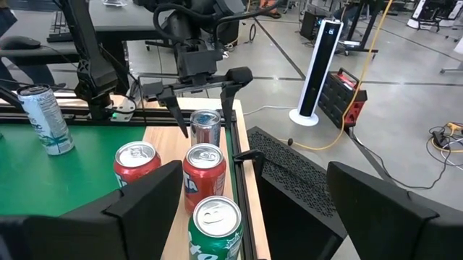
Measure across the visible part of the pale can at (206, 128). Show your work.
Physical size ≈ 5.0 cm
Edges: (190, 128), (220, 128)
Size in pixels = 220 − 190 = 30 px
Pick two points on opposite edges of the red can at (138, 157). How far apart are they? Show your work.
Physical size ≈ 6.0 cm
Edges: (114, 170), (154, 149)
Size in pixels = √((154 − 114)² + (170 − 149)²) = 45 px
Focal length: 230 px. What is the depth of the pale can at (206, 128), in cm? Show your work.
Depth = focal length × physical size ÷ size in pixels = 230 × 5.0 ÷ 30 = 38.3 cm
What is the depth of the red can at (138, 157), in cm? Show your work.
Depth = focal length × physical size ÷ size in pixels = 230 × 6.0 ÷ 45 = 30.7 cm
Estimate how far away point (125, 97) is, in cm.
72.3
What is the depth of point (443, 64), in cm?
432.0
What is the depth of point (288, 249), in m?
0.95
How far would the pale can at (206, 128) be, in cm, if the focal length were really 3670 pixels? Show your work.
Depth = focal length × physical size ÷ size in pixels = 3670 × 5.0 ÷ 30 = 611.7 cm
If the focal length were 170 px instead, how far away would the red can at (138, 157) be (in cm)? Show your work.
Depth = focal length × physical size ÷ size in pixels = 170 × 6.0 ÷ 45 = 22.7 cm
